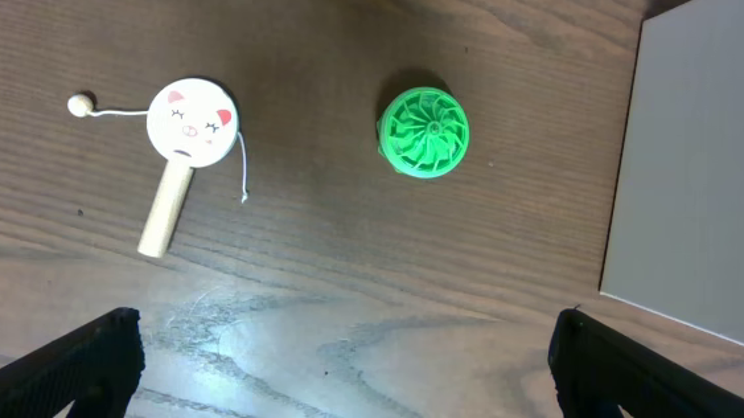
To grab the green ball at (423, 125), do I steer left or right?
It's right for the green ball at (423, 125).
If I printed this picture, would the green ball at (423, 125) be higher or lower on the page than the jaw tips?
The green ball at (423, 125) is higher in the picture.
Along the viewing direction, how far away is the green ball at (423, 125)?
Around 9.5 inches.
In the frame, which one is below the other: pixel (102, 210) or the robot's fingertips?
The robot's fingertips appear below pixel (102, 210) in the frame.
